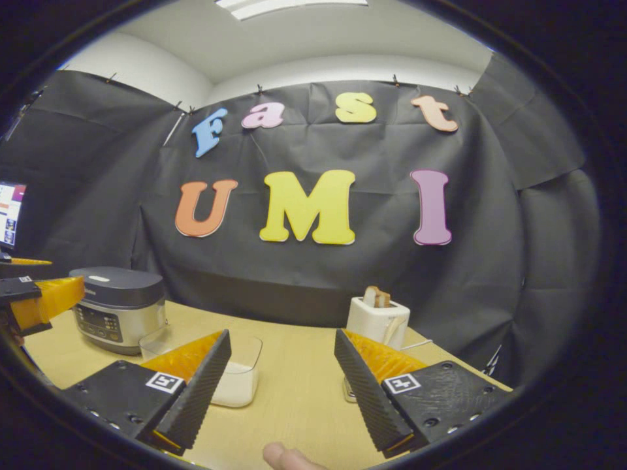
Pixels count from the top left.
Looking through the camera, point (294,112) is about 93.6 centimeters away.
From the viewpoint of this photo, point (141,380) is 4.5 centimeters away.
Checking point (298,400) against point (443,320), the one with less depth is point (298,400).
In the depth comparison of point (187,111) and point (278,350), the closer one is point (278,350).
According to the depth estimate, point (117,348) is 23.3 centimeters from the camera.
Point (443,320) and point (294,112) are 123.5 centimeters apart.
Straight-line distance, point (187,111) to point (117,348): 178.0 centimeters.
